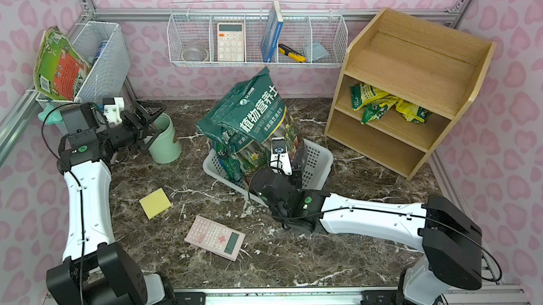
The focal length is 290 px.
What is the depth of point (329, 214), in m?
0.551
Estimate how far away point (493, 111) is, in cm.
87.2
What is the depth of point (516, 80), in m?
0.792
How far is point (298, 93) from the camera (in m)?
1.259
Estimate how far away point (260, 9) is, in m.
0.955
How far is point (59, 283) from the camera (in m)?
0.383
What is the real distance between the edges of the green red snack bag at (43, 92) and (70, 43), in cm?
16.3
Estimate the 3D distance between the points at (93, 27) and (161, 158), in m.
0.473
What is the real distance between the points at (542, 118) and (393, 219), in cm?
56.0
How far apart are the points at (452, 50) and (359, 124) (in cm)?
34.2
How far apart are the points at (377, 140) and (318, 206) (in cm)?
59.1
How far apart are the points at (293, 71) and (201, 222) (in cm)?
66.4
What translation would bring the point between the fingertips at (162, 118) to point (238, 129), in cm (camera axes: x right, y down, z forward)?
19.9, 2.7, -1.1
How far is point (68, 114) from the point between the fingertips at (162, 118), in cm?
22.5
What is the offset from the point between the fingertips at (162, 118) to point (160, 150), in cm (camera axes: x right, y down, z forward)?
-8.3, 10.8, 23.6
